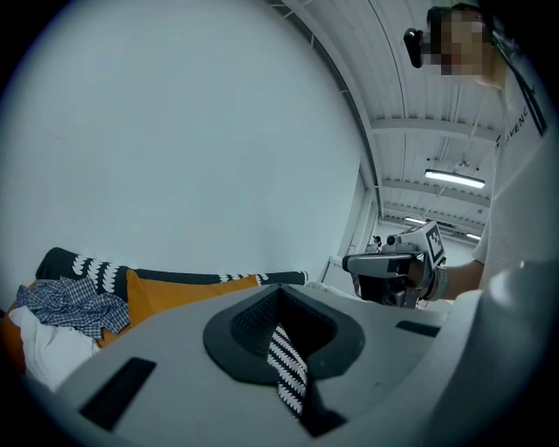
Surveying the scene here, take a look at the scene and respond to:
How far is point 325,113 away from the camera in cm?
95.7

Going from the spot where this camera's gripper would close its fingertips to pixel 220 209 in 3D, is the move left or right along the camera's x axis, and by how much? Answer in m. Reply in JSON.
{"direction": "left", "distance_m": 0.265}

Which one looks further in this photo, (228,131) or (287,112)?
(287,112)

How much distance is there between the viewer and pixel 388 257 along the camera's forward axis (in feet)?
0.486

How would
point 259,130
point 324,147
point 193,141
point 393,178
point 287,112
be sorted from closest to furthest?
point 193,141 → point 259,130 → point 287,112 → point 324,147 → point 393,178

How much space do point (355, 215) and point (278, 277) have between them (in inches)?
101.33

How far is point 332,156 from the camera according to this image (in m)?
1.137

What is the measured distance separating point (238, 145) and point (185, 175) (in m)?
0.272

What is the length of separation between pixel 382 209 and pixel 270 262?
486.6 centimetres

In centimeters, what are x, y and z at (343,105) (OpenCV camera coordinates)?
(78.4, -141.0, 118.7)

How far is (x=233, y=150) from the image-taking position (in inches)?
21.14

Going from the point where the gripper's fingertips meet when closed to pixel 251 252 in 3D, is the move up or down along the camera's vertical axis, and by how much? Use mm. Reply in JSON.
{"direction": "down", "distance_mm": 120}

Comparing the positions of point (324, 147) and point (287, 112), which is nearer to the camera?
point (287, 112)

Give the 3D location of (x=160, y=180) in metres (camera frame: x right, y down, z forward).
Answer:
(-0.429, -0.149, 0.370)

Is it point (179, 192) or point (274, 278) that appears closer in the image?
point (179, 192)

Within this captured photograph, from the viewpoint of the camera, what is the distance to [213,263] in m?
0.565

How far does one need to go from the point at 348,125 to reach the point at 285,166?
1325mm

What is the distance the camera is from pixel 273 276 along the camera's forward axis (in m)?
0.809

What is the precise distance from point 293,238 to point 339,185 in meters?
0.857

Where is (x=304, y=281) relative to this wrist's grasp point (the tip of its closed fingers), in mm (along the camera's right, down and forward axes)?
(199, 436, 894)

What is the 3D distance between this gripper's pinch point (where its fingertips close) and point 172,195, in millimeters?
528

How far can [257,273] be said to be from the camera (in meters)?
0.759

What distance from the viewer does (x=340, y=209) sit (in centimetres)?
145.6

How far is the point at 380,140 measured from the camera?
66.97 inches

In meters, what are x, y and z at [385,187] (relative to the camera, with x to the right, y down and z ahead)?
(2.607, -0.836, 2.651)

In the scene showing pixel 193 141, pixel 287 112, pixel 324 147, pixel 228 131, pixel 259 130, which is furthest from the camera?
pixel 324 147

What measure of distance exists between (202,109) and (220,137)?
0.147m
